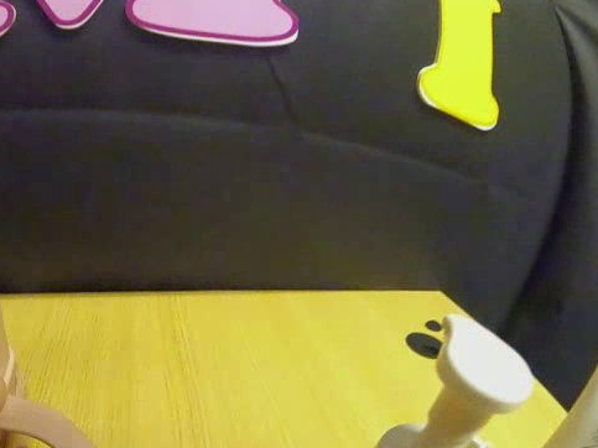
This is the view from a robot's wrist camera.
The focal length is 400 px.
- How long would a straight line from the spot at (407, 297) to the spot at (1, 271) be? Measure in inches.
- 21.8 in
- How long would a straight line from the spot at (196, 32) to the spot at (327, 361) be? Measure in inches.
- 15.0 in
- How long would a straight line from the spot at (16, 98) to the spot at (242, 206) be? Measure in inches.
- 10.4 in
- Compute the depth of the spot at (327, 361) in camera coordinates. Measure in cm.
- 38.6 cm
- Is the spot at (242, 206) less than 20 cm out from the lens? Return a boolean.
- false
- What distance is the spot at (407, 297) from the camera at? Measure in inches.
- 23.2 in
